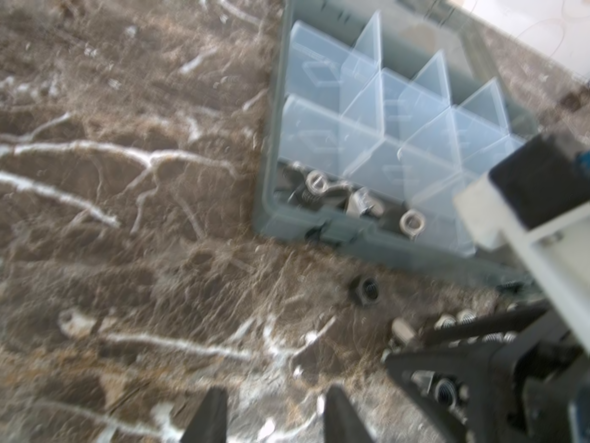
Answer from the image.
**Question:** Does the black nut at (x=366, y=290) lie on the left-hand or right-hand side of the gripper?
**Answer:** right

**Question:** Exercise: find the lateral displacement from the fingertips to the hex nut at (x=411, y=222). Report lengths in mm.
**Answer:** right 115 mm

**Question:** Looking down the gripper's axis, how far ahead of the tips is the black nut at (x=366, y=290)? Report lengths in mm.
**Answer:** 116 mm

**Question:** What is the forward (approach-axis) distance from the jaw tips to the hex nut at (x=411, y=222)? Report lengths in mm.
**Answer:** 155 mm

